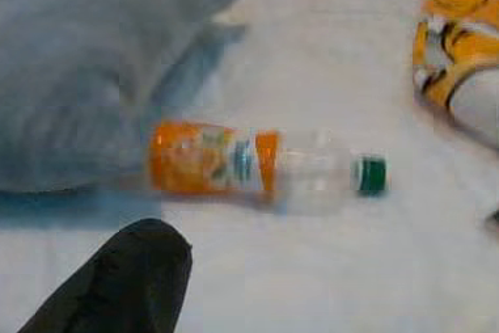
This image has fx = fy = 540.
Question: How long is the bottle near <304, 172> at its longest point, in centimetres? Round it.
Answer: 18 cm

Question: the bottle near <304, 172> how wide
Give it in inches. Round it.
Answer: 2 in

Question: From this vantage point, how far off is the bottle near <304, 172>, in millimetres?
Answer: 404 mm

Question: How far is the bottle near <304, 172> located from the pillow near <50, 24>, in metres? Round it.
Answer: 0.20 m

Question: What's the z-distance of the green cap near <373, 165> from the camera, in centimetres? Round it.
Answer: 42 cm

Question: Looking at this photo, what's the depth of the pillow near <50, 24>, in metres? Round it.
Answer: 0.37 m

